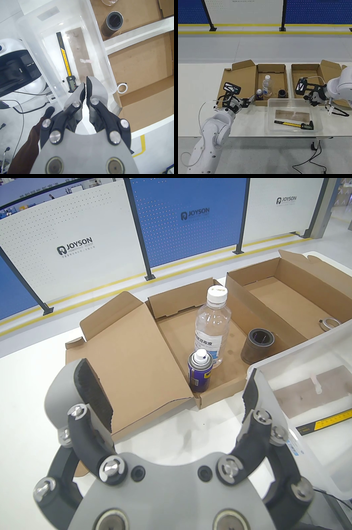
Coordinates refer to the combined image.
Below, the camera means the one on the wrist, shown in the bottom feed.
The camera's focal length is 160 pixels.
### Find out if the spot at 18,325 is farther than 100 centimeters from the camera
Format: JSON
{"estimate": true}

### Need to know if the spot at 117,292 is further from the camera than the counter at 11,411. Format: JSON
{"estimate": true}

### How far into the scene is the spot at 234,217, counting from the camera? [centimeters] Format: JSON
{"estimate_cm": 215.3}

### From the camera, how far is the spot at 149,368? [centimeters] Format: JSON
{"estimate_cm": 32.7}

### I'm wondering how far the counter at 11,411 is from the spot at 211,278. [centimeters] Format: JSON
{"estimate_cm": 64.4}

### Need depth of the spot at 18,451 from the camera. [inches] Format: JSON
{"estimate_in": 11.7}

